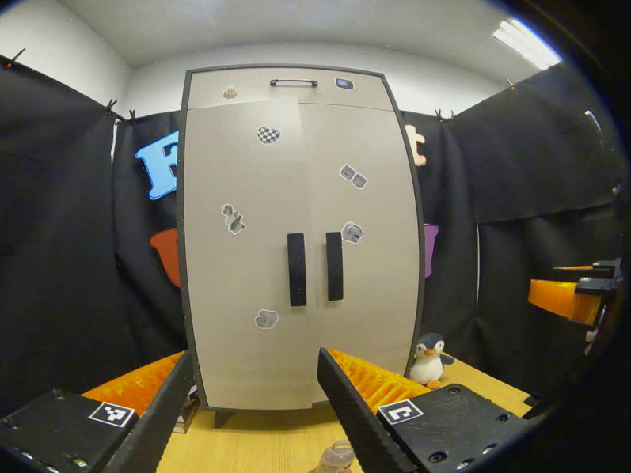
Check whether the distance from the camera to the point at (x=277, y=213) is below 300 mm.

no

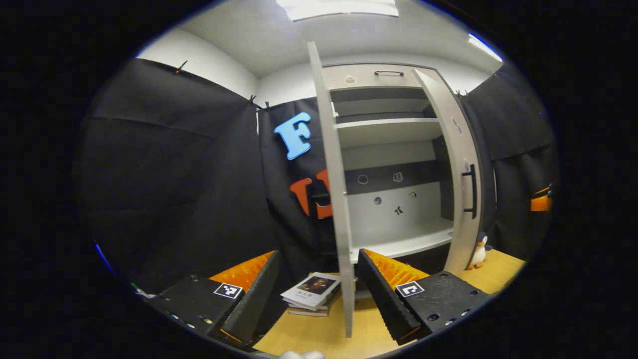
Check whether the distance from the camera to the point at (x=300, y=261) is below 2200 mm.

yes

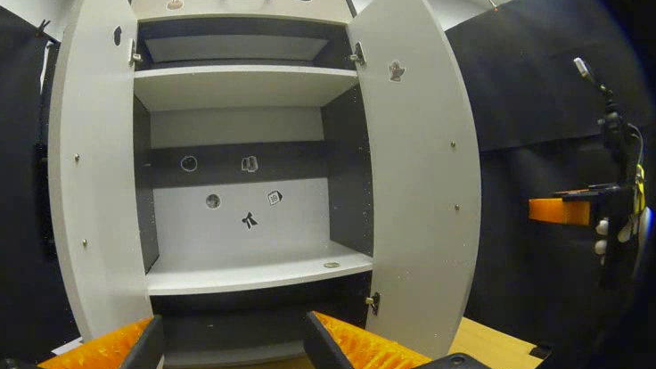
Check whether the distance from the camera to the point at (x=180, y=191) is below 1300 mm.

yes

